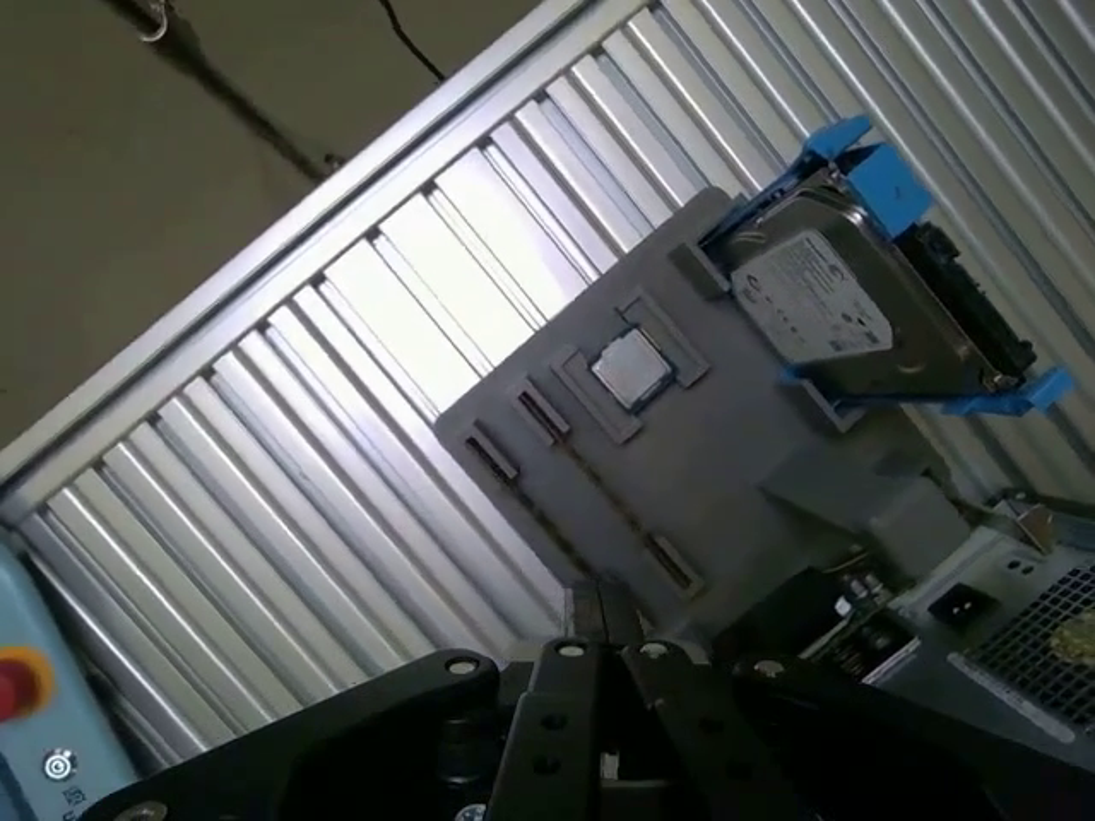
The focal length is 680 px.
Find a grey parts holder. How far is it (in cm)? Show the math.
Position in the image: (625, 457)
Endpoints: (546, 561), (778, 361)
Size in the image = sqrt((778 - 546)^2 + (561 - 361)^2) = 306 px
Physical size: about 16.8 cm
Depth = focal length * physical size / size in the image = 680 * 16.8 / 306 = 37.3 cm
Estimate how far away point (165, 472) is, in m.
0.372
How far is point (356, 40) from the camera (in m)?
1.061
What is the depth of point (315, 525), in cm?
37.6
